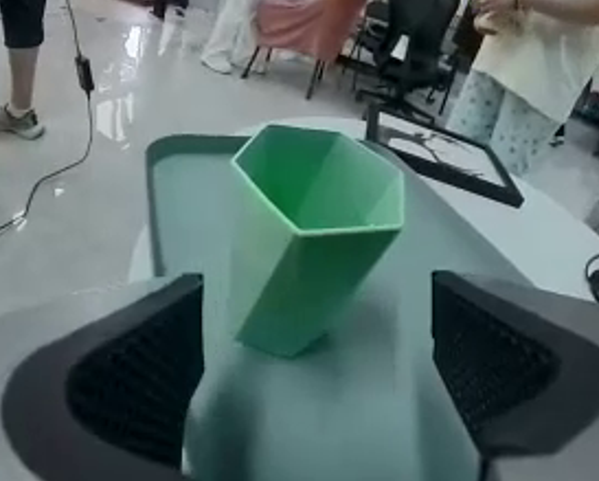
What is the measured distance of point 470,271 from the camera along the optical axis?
246mm

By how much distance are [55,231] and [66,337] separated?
1.093 m

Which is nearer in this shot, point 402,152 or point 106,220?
point 402,152

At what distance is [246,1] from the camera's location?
67.99 inches

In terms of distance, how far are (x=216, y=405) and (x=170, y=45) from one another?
273.5 centimetres

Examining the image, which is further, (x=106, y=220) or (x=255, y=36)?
(x=255, y=36)

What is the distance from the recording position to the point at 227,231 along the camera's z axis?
21.8 cm

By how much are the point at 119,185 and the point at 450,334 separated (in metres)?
1.248

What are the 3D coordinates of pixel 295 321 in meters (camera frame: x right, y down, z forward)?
(-0.002, 0.033, 0.143)

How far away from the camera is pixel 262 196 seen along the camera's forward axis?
0.108m

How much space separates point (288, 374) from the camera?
0.163 meters

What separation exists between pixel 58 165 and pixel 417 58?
1.983 meters

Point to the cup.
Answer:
(317, 227)

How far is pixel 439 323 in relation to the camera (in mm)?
97

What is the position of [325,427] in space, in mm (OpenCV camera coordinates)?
(10, 83, 150)

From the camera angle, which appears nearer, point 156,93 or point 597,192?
point 156,93

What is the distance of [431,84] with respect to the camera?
1929 mm

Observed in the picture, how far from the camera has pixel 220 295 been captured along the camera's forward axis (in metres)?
0.184
